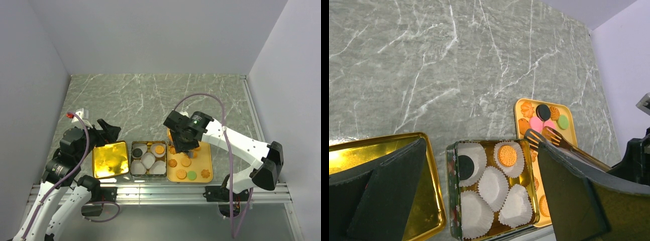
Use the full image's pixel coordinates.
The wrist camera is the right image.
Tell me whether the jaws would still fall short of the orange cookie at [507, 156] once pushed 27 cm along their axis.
no
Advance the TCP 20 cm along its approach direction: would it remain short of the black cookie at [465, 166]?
no
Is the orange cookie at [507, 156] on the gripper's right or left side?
right
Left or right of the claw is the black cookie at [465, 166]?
left
